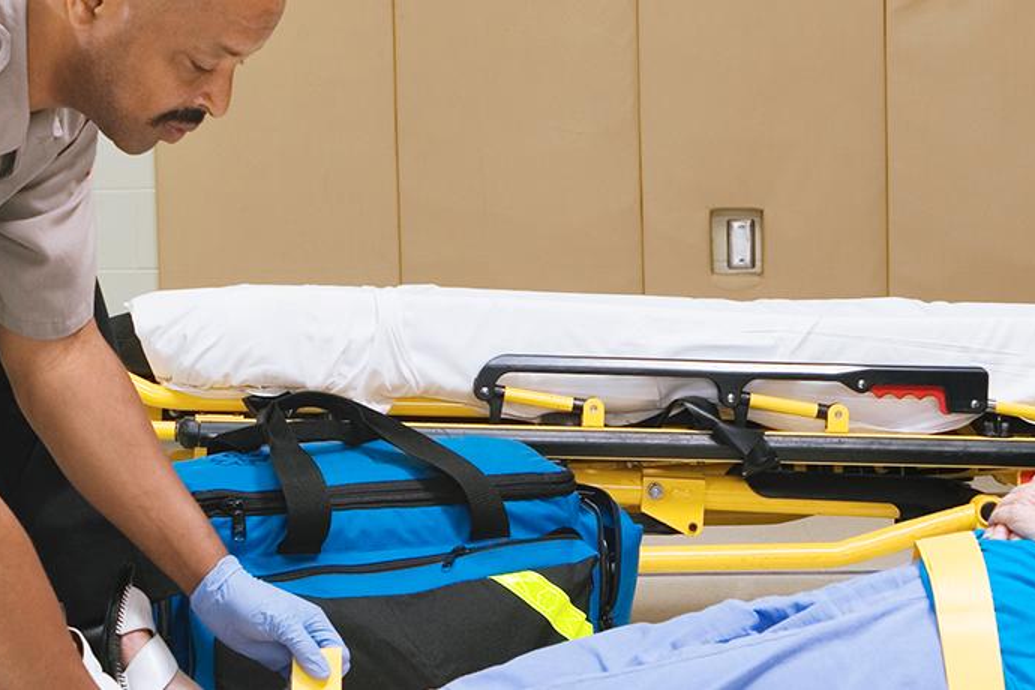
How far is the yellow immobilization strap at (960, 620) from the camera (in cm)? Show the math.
Edges: (945, 534), (982, 689)
True size ≈ 12.1 cm
Size in the image = √((982 − 945)² + (689 − 534)²) = 159 px
Focal length ≈ 1880 px
Depth = focal length × true size / size in the image = 1880 × 12.1 / 159 = 143.1 cm
